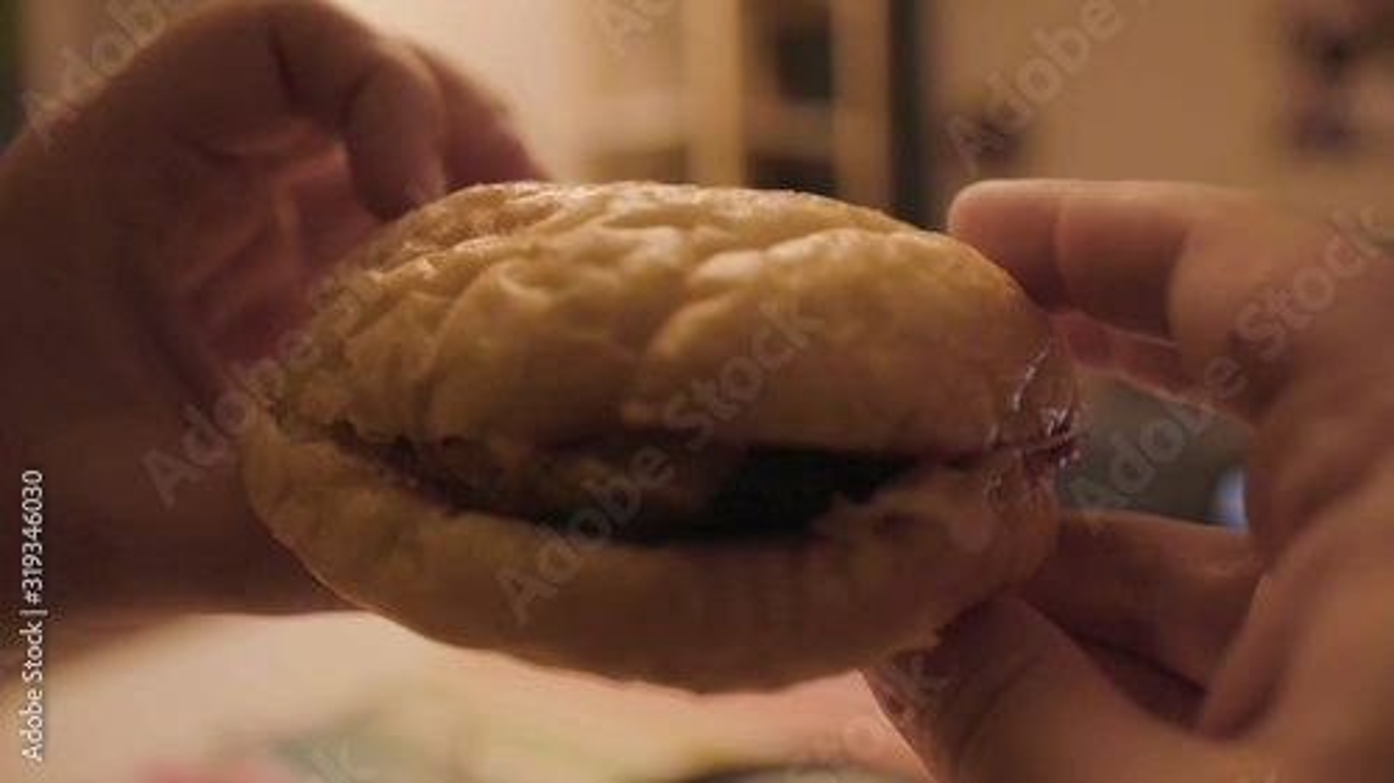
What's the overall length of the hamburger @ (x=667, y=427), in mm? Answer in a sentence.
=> It's 109 millimeters long.
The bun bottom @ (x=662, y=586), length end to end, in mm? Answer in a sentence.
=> My estimate is 100 millimeters.
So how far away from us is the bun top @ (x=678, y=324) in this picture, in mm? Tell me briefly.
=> Somewhere near 270 millimeters.
